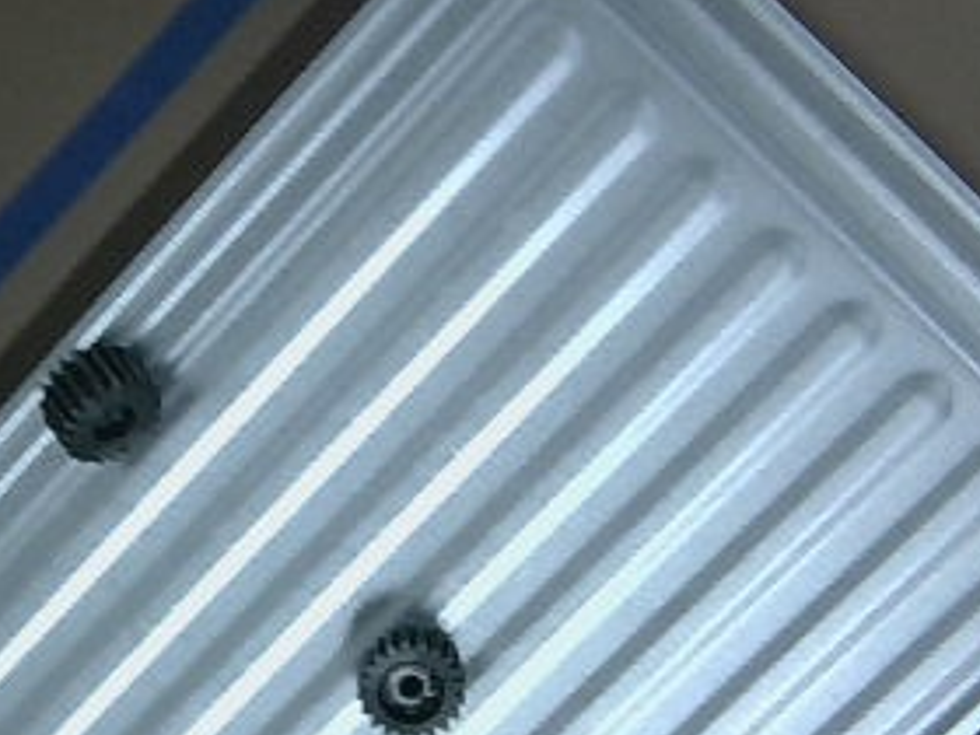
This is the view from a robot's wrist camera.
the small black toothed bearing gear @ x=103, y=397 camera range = 12 in
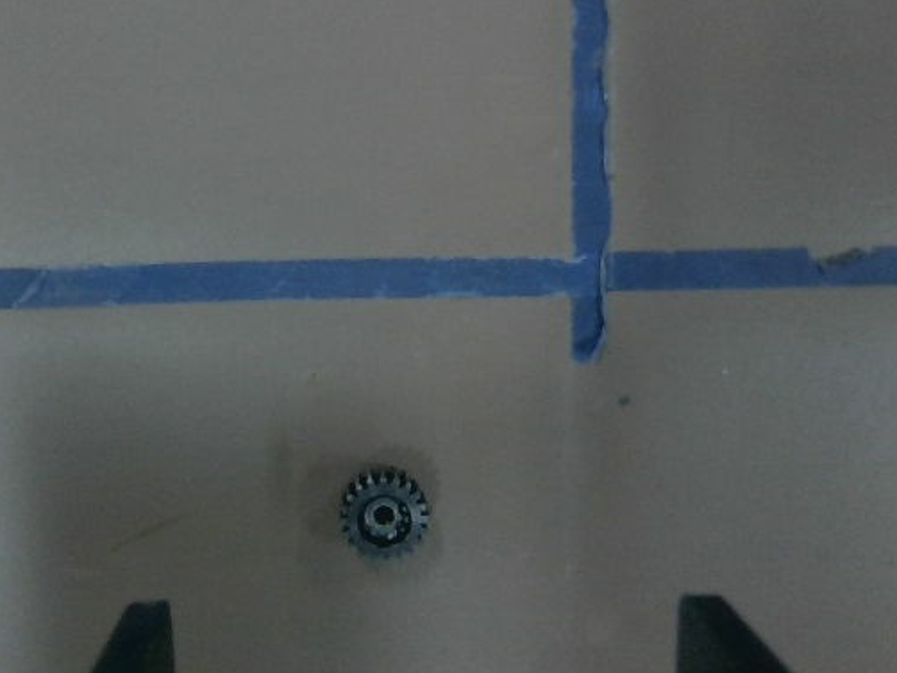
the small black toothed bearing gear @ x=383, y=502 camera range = 8 in
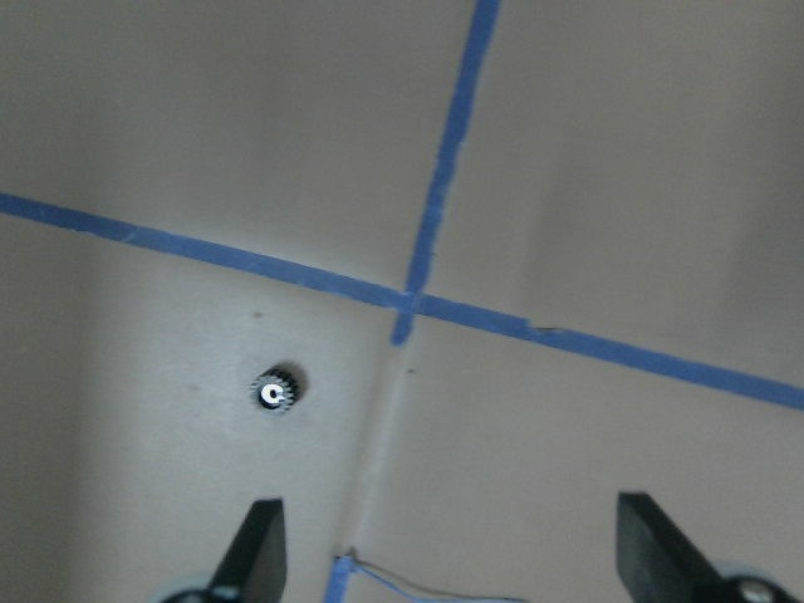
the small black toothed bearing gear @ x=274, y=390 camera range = 11 in
